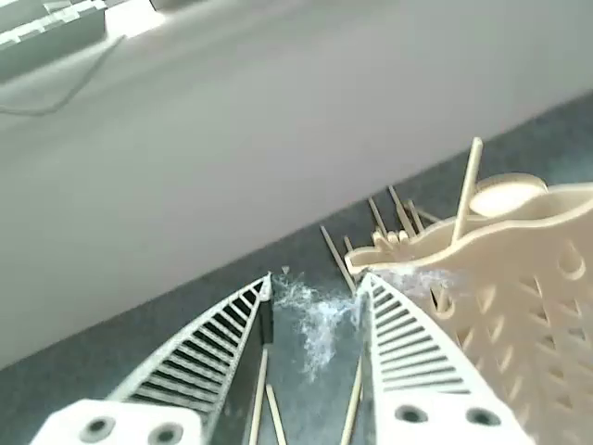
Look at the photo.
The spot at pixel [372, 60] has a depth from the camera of 474 millimeters.
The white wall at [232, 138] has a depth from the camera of 481 millimeters.
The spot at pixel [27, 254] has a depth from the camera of 469 millimeters.
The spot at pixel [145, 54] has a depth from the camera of 401 millimeters.
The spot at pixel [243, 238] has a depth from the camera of 544 millimeters.
